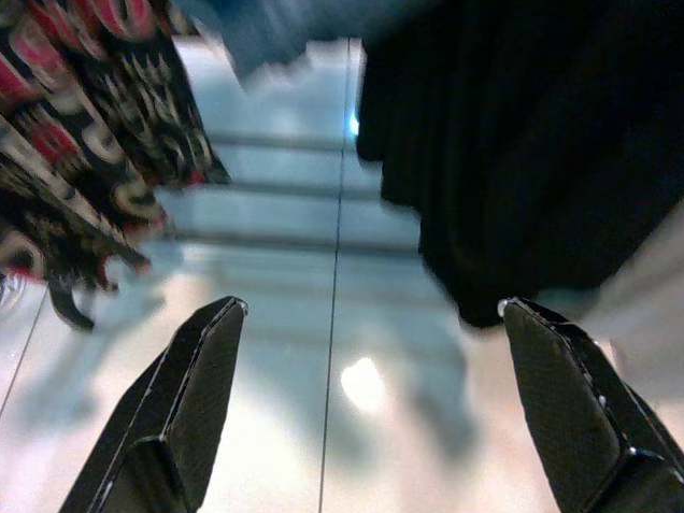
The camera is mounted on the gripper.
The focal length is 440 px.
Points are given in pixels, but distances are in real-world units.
Point [234, 241] lies at a distance from point [157, 174] of about 0.23 m.
Between point [157, 174] and point [564, 338], the one that lies farther from the camera is point [157, 174].
The distance from the camera to point [20, 329] is 0.80 m.
Point [179, 260] lies at roughly 0.85 m from the camera.
Point [359, 430] has a depth from the camera of 0.72 m.
Point [234, 241] has a depth from the camera of 0.86 m.
Along the camera's viewing axis, point [58, 179] is 0.46 m out.
The distance separating point [179, 260] and point [359, 430] is roughly 0.46 m.
